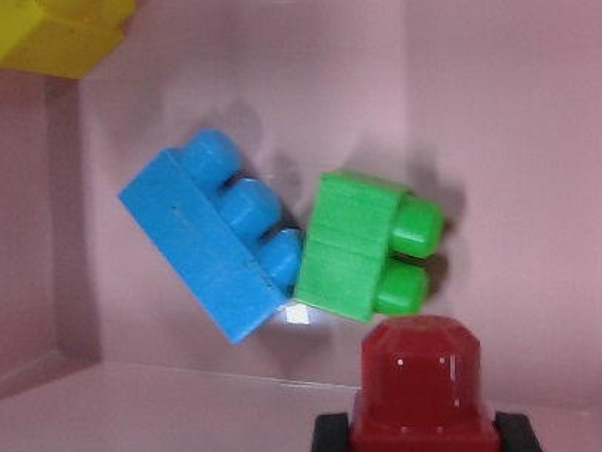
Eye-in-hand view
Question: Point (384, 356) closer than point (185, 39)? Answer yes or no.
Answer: Yes.

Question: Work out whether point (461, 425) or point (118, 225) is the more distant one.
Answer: Point (118, 225) is further away.

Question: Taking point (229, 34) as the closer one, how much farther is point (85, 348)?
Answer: Estimated 55 mm.

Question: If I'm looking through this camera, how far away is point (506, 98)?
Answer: It's roughly 319 mm from the lens.

